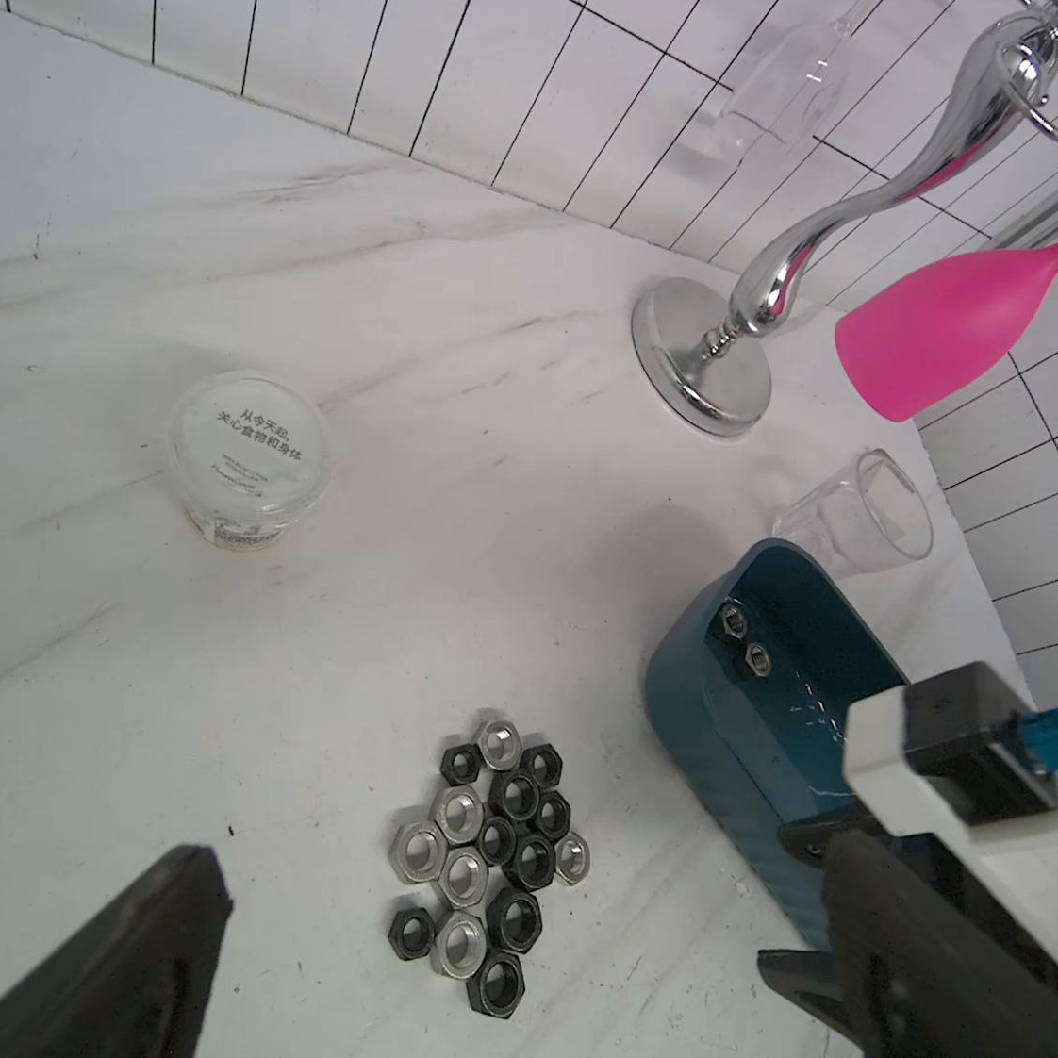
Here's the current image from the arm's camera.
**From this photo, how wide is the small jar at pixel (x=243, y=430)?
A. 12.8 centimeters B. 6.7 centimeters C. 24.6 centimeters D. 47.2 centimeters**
B

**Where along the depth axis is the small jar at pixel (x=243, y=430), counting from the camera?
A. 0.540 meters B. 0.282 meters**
B

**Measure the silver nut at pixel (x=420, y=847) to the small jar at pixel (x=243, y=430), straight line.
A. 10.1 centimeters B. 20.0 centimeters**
B

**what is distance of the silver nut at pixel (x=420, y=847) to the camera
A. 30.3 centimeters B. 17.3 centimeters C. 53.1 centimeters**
A

